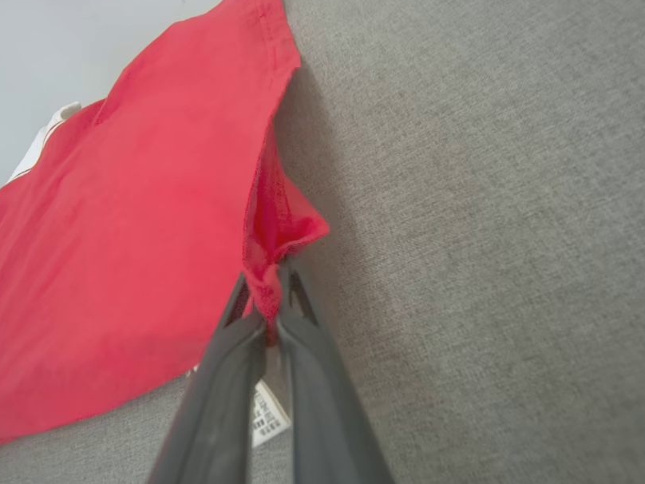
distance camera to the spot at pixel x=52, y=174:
29.3 centimeters
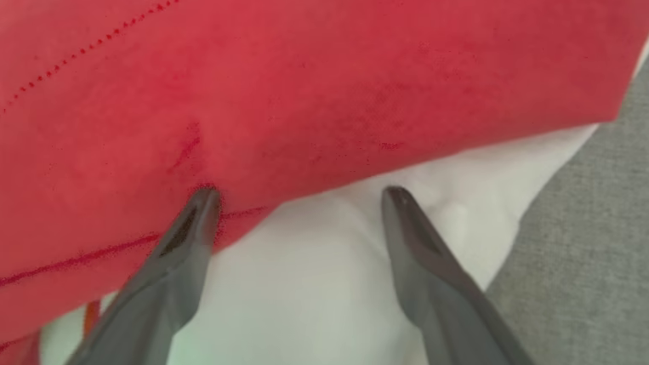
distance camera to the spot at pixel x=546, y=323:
9.5 centimeters
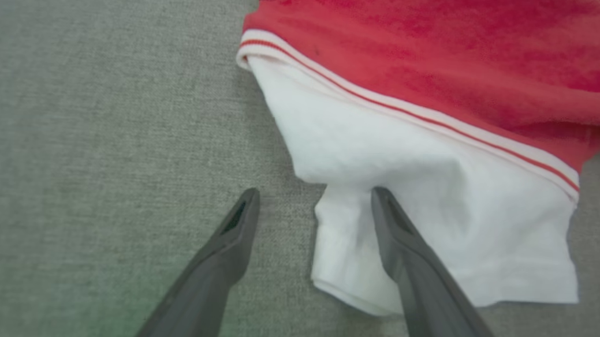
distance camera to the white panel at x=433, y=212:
9.6 centimeters
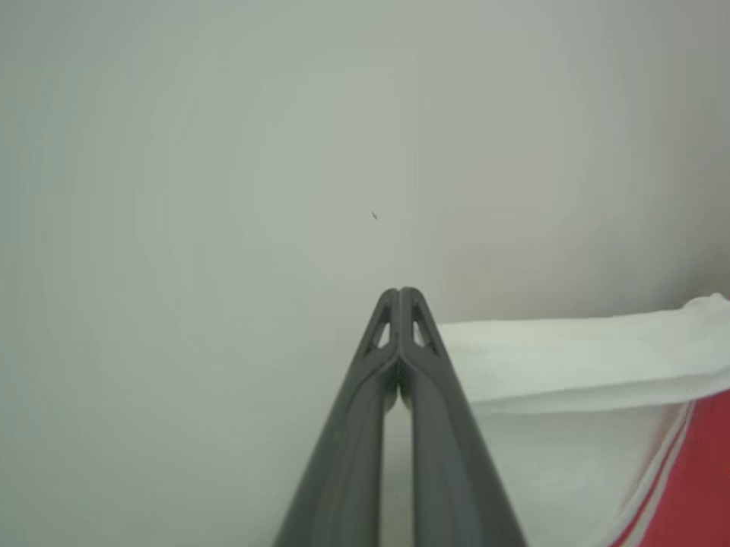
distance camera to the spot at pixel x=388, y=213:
40.1 centimeters
